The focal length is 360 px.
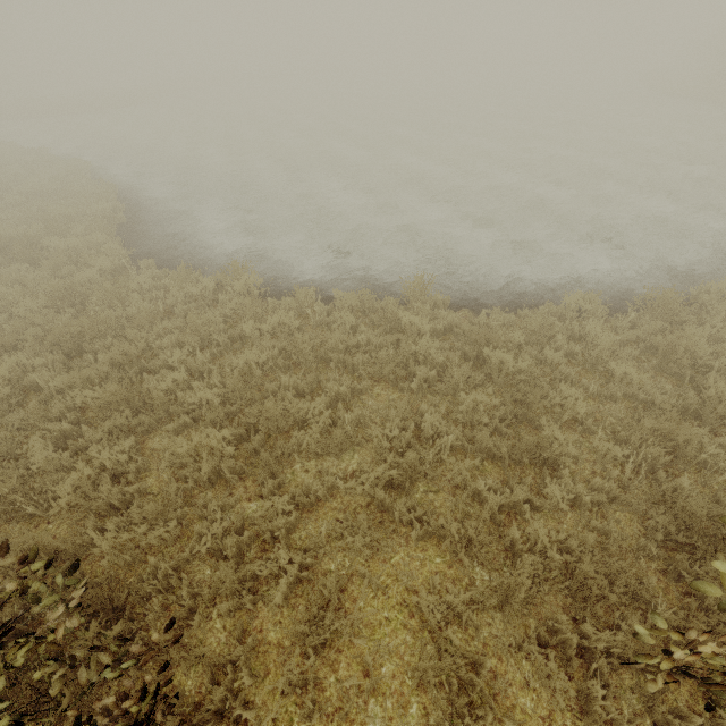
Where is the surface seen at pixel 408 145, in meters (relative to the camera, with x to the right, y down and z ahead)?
(2.55, -12.05, 20.14)

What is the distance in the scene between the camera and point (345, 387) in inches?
211

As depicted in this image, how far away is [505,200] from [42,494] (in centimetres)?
1426

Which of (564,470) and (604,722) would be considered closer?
(604,722)

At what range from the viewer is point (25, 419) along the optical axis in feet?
17.0

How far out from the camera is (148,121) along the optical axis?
3034 centimetres

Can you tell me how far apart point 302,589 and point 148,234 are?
11.6 metres

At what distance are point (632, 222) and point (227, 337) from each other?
467 inches

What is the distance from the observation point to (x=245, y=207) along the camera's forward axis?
1315cm

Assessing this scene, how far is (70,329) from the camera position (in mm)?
6375

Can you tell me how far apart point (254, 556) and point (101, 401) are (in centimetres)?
303

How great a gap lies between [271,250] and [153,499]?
7.49 m

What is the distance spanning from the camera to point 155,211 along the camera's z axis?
1290 centimetres

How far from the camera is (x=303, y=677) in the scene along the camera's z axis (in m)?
3.03

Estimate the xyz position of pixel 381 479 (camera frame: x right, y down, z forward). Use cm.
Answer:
(23, 144, 448)

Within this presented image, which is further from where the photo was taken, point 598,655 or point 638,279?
point 638,279

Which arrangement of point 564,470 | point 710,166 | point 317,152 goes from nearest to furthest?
point 564,470 → point 710,166 → point 317,152

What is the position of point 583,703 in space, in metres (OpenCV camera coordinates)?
(1.82, 2.82, 3.00)

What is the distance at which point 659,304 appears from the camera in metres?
6.46

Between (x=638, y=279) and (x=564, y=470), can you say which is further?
(x=638, y=279)

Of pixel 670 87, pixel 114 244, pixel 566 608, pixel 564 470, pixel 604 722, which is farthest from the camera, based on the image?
pixel 670 87

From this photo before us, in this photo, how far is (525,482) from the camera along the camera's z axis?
4.30m
